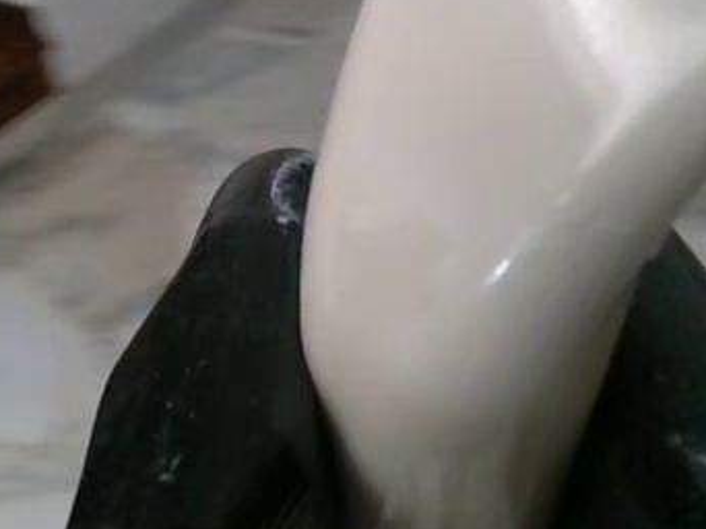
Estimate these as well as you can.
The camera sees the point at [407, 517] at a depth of 67 millimeters.
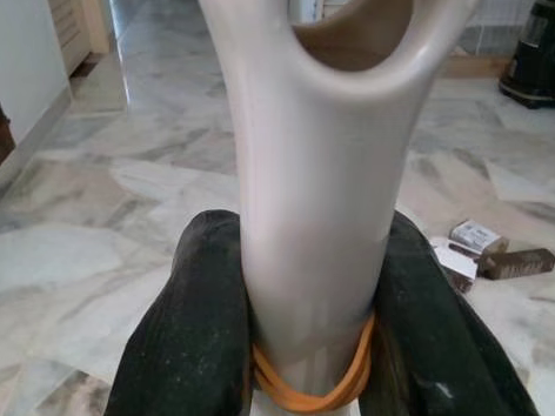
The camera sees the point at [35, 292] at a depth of 1139 millimeters.
